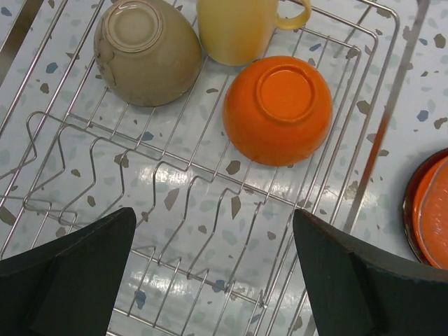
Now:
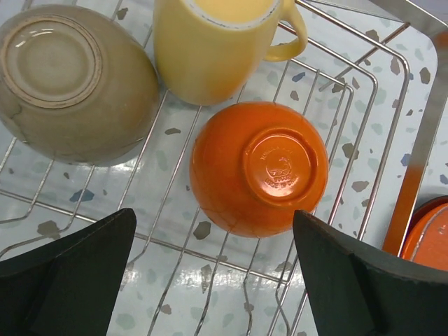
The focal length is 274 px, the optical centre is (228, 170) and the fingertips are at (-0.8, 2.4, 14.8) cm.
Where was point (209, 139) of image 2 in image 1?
[234, 88]
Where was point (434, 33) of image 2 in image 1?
out of view
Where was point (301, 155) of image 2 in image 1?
[302, 85]
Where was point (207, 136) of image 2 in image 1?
[233, 87]
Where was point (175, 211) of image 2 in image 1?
[212, 151]
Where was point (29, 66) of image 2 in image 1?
[120, 28]
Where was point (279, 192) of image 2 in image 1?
[286, 112]
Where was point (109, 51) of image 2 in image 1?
[167, 19]
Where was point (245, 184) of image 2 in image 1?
[258, 106]
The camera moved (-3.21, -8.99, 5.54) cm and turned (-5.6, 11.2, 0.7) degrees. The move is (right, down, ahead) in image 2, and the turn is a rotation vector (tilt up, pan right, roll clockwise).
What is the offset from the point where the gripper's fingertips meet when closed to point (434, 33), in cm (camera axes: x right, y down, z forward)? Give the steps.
Same point in image 1: out of view, so can't triangulate
Depth ≈ 17.8 cm
Right of the camera ≈ 13.6 cm
Down from the camera ≈ -9.0 cm
From the fingertips = (right, down, depth) - fingertips = (13.6, -9.0, 17.8) - (-0.8, 2.4, 14.8) = (14.4, -11.4, 3.0) cm
Would the fingertips close on that exact spot? no
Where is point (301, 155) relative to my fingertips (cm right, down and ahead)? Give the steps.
Same point in image 1: (302, 85)
Lens distortion: small
With the camera's turn undone = (302, 85) rotated by (5.6, -11.2, -0.7) degrees = (247, 57)
Shift in y = 57 - 155 = -98 px
Pixels from centre = 57 - 170 = -113 px
Depth = (focal length · move down - pixels from centre · move ahead) / shift = (274 · (-8.99) - (-113) · 5.54) / (-98) = (-2463.26 - (-626.02)) / (-98) = -1837.24 / (-98) = 18.7 cm
Right of the camera = (x - centre x) · depth / focal length = (301 - 228) · 18.7 / 274 = 5.0 cm
Down from the camera = (y - centre y) · depth / focal length = (155 - 170) · 18.7 / 274 = -1.0 cm
From the fingertips = (right, down, depth) - fingertips = (5.0, -1.0, 18.7) - (-0.8, 2.4, 14.8) = (5.8, -3.4, 3.9) cm
Would the fingertips close on that exact spot? no
